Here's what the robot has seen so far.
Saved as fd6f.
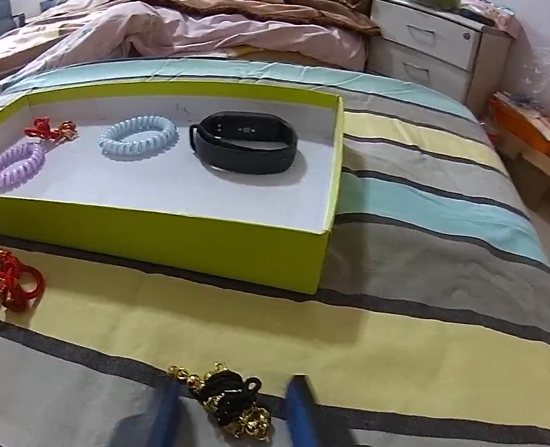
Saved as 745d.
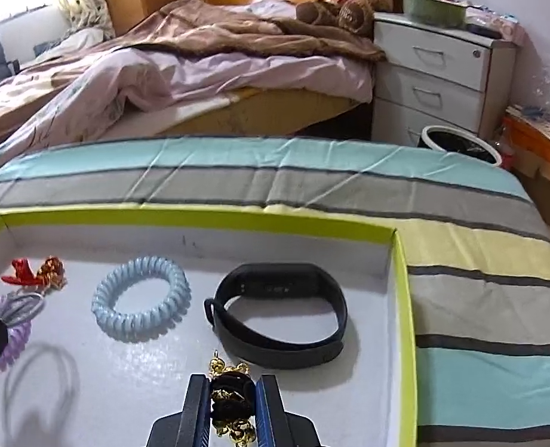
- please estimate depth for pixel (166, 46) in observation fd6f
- 84.1 cm.
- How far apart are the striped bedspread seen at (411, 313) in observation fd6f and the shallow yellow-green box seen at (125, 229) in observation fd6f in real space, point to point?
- 12.6 cm.
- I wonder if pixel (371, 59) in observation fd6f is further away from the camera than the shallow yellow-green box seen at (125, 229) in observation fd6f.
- Yes.
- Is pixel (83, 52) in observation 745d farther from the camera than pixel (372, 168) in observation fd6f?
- Yes.
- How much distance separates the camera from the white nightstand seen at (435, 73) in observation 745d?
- 99.4 cm.
